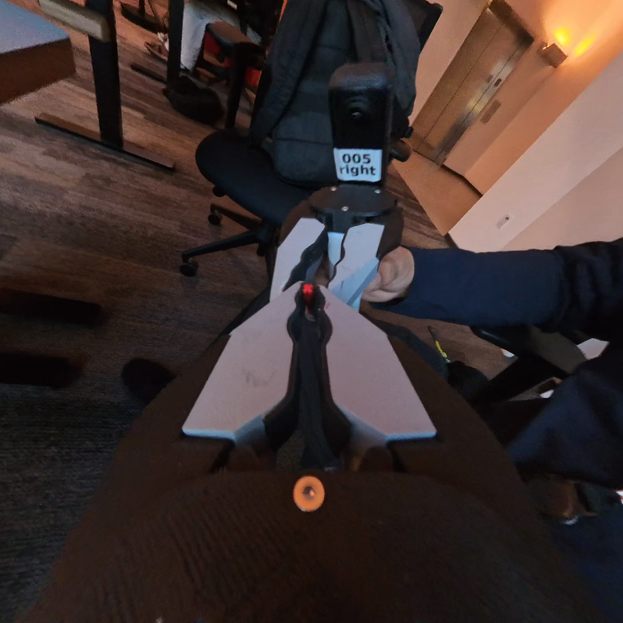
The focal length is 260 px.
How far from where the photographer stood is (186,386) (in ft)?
0.250

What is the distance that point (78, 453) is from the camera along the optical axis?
0.593 meters

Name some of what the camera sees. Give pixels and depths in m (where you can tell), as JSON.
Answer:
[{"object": "black swivel chair", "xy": [249, 175], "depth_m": 0.787}, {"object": "thin red axle", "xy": [306, 290], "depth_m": 0.125}, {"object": "dark jacket", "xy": [337, 67]}]

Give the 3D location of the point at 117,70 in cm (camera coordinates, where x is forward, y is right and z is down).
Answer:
(110.5, -82.1, -101.9)

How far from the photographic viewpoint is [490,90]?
4.840m

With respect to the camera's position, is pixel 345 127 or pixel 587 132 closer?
pixel 345 127

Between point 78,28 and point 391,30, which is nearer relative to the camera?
point 78,28

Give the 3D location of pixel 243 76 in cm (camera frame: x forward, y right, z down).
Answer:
(81.3, -21.1, -73.2)

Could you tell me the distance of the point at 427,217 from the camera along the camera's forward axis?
2.958 meters

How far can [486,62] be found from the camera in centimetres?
457.1

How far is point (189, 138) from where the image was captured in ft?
5.612

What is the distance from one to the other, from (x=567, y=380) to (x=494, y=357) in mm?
1691

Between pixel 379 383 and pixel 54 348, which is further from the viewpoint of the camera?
pixel 54 348

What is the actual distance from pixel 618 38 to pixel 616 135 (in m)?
4.321

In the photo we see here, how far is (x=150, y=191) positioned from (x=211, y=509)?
1.524 meters

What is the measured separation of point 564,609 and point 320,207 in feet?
0.731

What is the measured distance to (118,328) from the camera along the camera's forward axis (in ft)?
2.617

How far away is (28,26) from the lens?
0.255 metres
